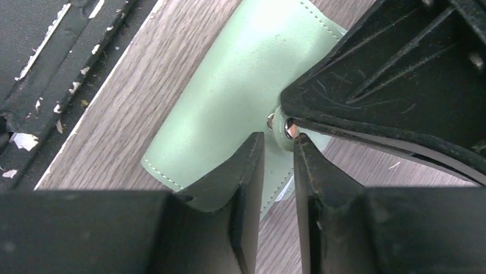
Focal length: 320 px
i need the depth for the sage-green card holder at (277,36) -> 0.151 meters.
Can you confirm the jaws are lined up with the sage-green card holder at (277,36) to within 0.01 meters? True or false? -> False.
